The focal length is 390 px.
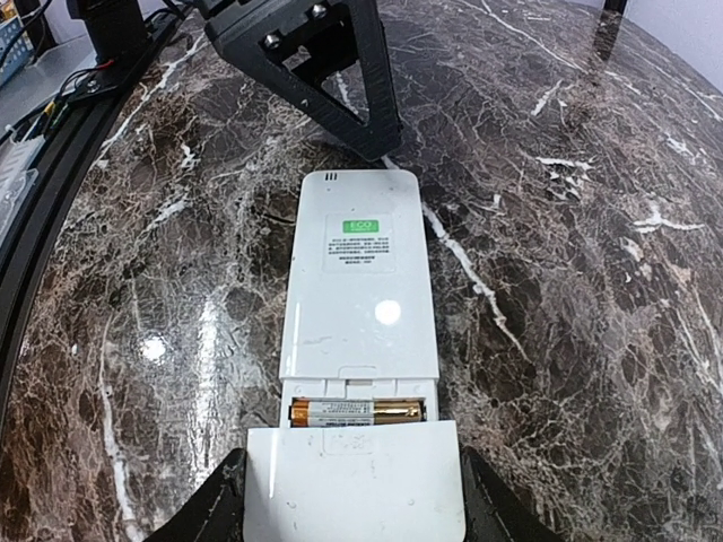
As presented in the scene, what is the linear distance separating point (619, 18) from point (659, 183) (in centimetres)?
48.8

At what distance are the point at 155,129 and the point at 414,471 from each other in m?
0.273

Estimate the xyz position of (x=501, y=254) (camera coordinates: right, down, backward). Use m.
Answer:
(0.070, -0.008, -0.172)

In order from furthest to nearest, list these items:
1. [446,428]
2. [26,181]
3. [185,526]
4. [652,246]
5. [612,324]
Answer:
[26,181], [652,246], [612,324], [446,428], [185,526]

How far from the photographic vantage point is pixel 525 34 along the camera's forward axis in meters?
0.339

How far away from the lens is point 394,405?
12.0 centimetres

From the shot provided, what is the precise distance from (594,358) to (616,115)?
22.7 centimetres

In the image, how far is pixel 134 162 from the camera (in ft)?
0.740

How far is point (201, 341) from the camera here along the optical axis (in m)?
0.152

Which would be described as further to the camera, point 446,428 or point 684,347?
point 684,347

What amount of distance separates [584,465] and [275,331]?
0.441ft

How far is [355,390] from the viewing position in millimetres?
123

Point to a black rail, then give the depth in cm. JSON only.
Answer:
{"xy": [45, 216], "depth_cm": 20.2}

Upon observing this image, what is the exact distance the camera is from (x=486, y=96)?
25.3 centimetres

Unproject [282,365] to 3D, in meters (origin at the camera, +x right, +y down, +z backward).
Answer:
(-0.023, 0.032, -0.127)

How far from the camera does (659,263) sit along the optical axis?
165mm

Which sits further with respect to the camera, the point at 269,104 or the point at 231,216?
the point at 269,104

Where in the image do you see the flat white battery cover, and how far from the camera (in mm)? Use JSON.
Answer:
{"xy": [356, 475], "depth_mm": 83}

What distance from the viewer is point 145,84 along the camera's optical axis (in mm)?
296
